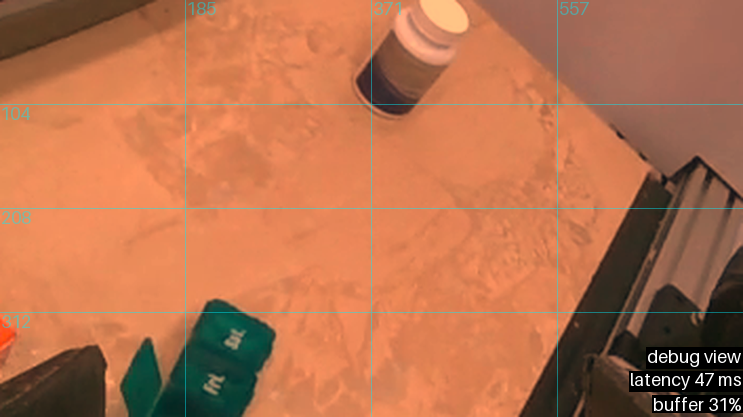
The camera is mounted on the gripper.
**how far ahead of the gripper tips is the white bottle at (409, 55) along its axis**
Around 15 inches.

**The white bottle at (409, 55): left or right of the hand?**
Right.

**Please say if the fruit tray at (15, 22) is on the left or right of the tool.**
Left.

